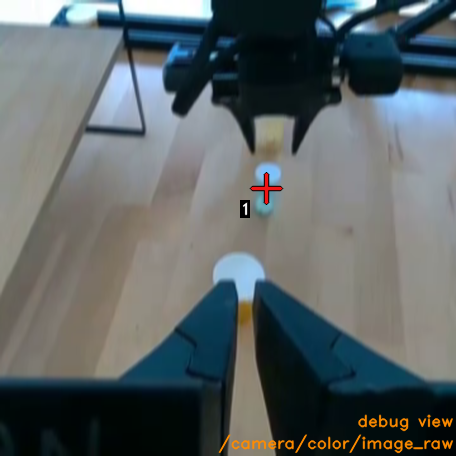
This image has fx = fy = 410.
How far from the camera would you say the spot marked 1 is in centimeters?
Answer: around 43.9cm
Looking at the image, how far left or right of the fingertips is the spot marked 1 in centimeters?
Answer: right 5.4cm
